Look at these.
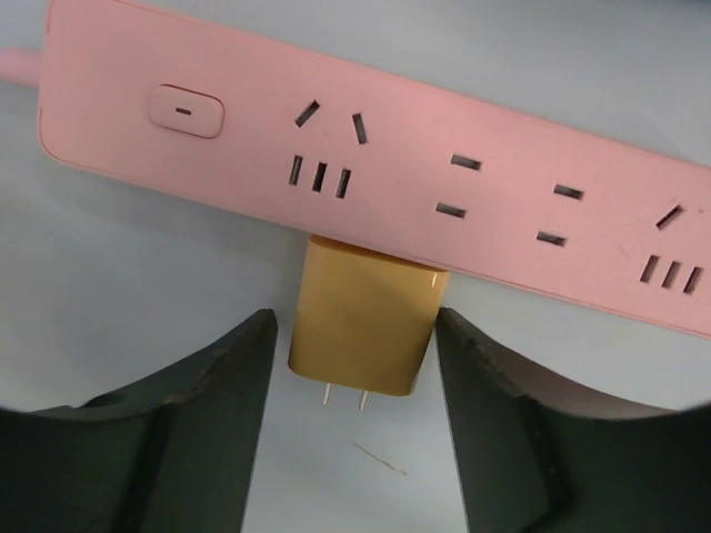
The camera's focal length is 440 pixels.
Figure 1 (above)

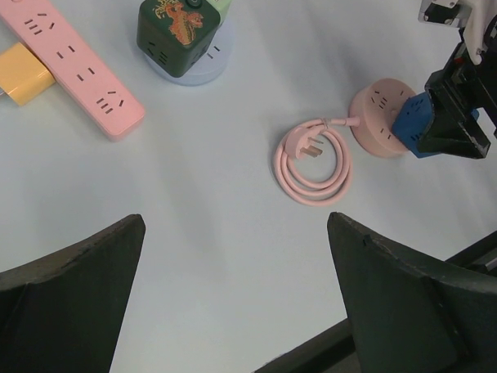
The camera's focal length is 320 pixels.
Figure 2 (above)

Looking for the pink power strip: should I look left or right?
left
